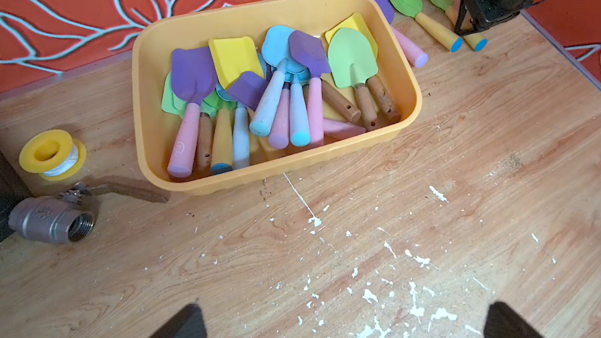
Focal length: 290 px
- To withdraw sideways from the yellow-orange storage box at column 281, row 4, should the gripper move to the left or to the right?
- right
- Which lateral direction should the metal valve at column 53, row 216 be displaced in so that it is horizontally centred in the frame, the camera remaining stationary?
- right
